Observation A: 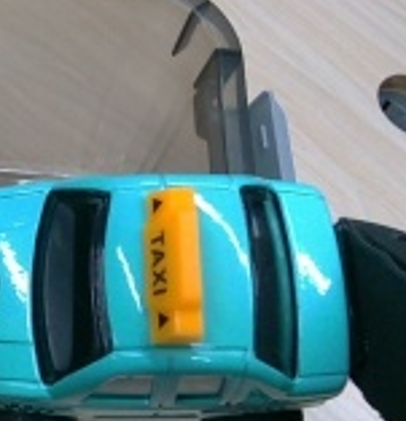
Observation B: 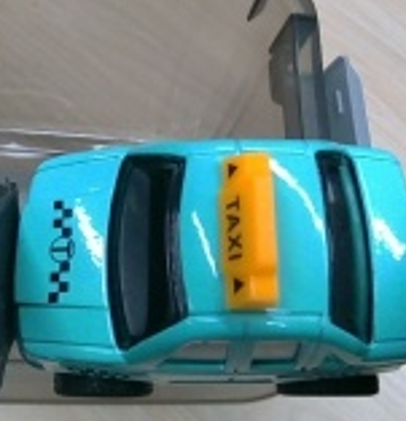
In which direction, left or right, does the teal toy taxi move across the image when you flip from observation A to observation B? Right
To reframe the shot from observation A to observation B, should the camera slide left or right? Left
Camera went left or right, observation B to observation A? Right
